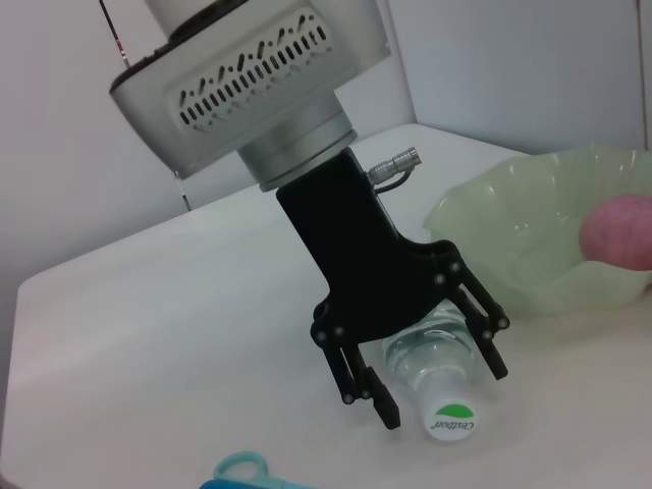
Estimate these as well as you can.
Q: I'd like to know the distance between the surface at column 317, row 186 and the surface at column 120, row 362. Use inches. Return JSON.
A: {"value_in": 13.5}
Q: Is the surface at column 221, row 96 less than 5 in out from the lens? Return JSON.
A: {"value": false}
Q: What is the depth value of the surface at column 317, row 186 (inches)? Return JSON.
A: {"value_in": 11.8}
